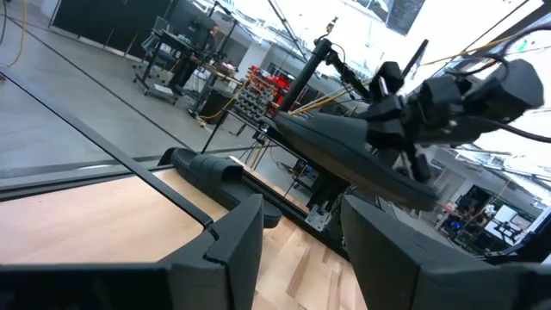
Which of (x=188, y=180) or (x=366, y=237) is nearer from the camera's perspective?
(x=366, y=237)

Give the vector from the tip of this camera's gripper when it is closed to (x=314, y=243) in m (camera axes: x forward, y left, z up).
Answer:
(0.603, -0.084, -0.201)

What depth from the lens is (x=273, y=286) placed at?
0.466 metres

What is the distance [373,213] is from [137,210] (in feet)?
1.205

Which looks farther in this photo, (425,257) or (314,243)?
(314,243)

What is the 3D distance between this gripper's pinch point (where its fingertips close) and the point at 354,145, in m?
0.265

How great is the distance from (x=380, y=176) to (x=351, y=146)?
52 mm

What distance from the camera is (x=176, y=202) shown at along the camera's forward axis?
44.1cm

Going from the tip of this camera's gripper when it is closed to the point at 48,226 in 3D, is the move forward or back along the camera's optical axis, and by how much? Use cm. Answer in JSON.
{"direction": "forward", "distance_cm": 16.9}

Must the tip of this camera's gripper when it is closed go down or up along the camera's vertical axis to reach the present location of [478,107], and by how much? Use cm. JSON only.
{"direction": "up", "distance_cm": 8.0}

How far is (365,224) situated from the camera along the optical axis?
82 millimetres

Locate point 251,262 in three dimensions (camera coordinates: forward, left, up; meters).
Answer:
(0.081, 0.008, -0.030)

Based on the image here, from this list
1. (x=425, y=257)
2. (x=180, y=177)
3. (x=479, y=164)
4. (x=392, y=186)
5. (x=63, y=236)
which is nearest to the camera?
(x=425, y=257)

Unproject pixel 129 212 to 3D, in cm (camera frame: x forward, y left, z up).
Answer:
(36.3, 19.4, -7.2)

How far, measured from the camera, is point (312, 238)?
73.6 cm

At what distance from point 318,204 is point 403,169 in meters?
0.435

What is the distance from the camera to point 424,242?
0.219 feet

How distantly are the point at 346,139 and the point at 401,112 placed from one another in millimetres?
89

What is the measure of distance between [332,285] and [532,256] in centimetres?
42.4

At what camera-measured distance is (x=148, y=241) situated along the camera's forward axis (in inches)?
13.19

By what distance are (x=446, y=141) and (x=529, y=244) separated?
422mm

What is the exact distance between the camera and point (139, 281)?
0.035 metres

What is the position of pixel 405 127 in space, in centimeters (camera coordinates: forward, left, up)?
(37.2, -17.2, 3.9)

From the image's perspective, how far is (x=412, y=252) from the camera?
0.203ft

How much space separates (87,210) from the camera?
0.326m

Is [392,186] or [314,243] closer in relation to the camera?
[392,186]

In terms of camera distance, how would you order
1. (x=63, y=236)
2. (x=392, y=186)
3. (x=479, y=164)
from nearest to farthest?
(x=63, y=236), (x=392, y=186), (x=479, y=164)
